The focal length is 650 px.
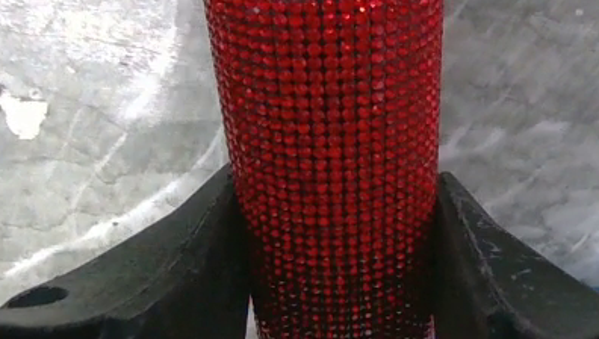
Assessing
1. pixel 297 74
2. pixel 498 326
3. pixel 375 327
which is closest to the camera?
pixel 498 326

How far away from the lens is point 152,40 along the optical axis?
139 millimetres

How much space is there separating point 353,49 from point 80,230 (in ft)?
0.324

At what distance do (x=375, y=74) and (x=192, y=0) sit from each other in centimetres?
5.4

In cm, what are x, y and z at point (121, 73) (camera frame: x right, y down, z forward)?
(-3.7, -2.1, 14.3)

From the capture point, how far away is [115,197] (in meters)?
0.160

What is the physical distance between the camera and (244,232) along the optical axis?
118 millimetres

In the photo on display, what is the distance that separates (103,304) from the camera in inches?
2.99

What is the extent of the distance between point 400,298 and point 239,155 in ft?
0.130

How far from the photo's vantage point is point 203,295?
93 mm

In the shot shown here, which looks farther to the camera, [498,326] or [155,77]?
[155,77]

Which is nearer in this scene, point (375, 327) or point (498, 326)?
point (498, 326)

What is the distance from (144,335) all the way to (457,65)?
0.315ft

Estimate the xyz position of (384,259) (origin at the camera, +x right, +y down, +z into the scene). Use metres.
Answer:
(0.015, 0.015, 0.115)

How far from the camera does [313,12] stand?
0.297 feet

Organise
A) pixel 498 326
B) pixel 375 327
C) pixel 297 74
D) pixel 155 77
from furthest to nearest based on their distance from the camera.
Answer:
pixel 155 77, pixel 375 327, pixel 297 74, pixel 498 326

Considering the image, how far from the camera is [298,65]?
0.095m

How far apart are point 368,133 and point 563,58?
64 mm

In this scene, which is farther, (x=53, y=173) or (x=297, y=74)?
(x=53, y=173)

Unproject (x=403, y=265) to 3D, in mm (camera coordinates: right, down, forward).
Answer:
(19, 17, 118)

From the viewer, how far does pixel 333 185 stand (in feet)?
0.346

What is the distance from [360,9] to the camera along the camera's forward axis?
0.297 ft
